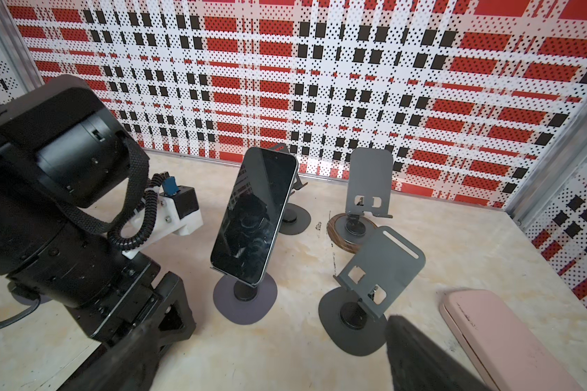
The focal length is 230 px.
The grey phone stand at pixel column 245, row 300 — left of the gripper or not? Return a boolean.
true

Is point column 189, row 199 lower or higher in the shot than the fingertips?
higher

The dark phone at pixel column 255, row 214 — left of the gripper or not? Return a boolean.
true

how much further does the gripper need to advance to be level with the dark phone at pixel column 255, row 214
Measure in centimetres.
17.9 cm

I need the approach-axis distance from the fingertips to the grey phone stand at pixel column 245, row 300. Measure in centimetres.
16.3 cm

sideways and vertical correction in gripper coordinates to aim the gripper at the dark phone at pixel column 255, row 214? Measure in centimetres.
left by 1.6 cm, down by 4.6 cm

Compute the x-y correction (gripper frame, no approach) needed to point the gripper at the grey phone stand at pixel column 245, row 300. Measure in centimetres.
left by 3.3 cm, down by 16.1 cm

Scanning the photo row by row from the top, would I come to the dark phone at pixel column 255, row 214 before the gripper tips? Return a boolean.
true

